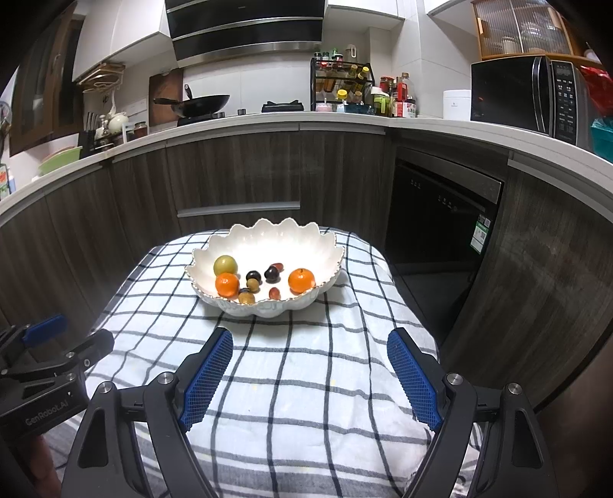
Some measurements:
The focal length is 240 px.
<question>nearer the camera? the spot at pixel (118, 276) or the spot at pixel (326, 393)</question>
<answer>spot at pixel (326, 393)</answer>
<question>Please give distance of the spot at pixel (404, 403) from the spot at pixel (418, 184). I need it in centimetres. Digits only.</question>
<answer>70.1</answer>
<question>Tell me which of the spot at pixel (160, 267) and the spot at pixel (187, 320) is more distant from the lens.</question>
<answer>spot at pixel (160, 267)</answer>
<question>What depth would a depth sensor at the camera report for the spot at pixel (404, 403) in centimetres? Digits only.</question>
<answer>22.0</answer>
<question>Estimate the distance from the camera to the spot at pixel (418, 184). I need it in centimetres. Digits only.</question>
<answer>70.7</answer>
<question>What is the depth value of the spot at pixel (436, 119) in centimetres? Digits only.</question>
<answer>48.3</answer>
